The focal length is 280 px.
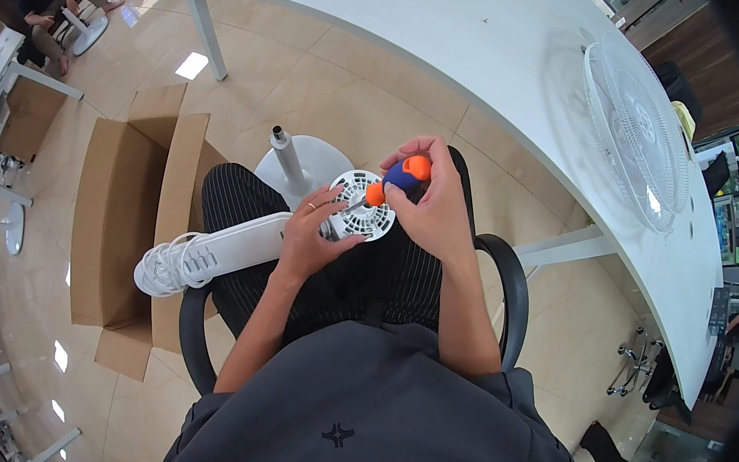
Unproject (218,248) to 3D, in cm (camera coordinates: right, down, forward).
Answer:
(-24.3, 2.8, 40.8)

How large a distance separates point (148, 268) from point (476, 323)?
20.43 inches

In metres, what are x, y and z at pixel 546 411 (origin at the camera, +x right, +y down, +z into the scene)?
(1.096, 1.064, 1.183)

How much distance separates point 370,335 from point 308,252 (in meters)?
0.146

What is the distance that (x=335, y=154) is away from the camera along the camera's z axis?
1.072 m

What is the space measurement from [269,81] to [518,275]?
4.214 feet

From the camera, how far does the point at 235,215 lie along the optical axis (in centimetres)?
47.7

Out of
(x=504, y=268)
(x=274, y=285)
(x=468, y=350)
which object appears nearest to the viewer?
(x=468, y=350)

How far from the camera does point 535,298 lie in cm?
125.2

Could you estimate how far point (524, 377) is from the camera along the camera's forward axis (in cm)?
31.5

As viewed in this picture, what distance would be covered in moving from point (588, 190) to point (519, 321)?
276mm

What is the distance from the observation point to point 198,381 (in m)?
0.379

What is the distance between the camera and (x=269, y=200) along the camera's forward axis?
0.530 m

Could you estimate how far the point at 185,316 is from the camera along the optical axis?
390 millimetres

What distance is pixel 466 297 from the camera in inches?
11.45

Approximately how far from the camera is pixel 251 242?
41.7 cm

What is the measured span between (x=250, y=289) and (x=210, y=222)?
0.515ft

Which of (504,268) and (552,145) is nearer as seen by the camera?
(552,145)

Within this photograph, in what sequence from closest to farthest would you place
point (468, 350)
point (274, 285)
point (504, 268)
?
point (468, 350) → point (274, 285) → point (504, 268)

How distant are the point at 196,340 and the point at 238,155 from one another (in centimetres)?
82.5

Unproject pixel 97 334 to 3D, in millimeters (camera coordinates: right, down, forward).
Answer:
(-752, 294, 466)

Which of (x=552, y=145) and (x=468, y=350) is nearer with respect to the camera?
(x=468, y=350)
